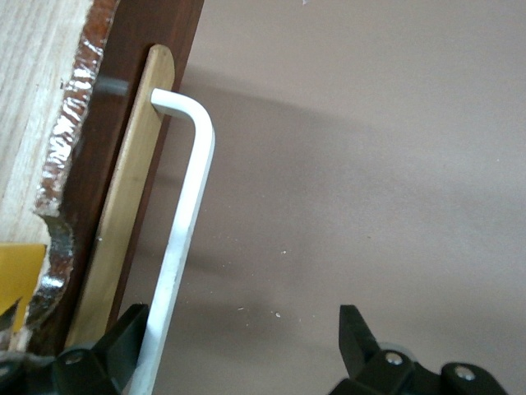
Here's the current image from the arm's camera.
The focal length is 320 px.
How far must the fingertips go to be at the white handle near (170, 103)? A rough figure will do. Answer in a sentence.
The separation between the fingertips and the white handle near (170, 103) measures 11 centimetres.
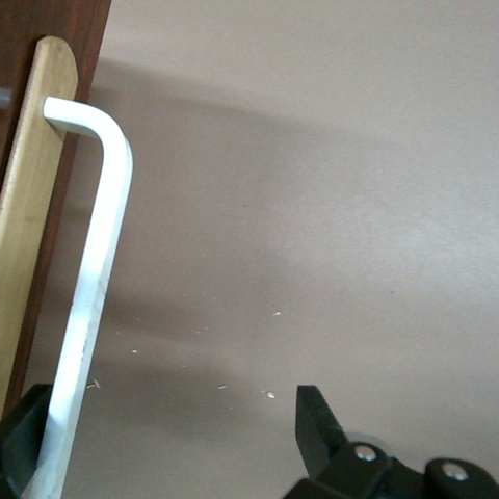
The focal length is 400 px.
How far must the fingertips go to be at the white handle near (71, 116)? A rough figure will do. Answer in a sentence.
The separation between the fingertips and the white handle near (71, 116) measures 12 centimetres.
